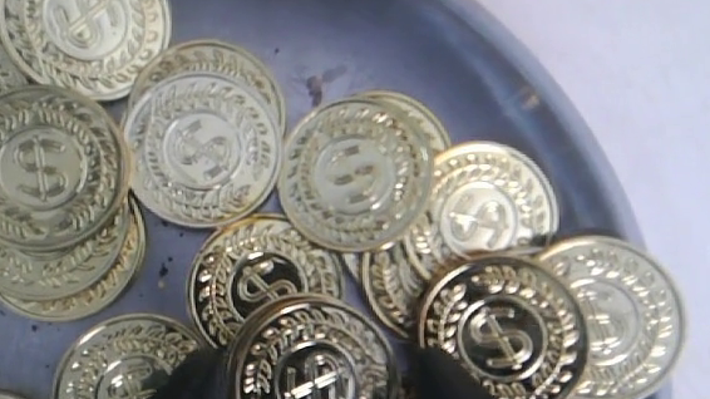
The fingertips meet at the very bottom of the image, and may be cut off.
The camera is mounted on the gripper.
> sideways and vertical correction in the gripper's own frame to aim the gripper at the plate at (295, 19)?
Left 6 millimetres, then up 67 millimetres
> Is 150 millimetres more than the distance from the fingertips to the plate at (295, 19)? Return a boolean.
True
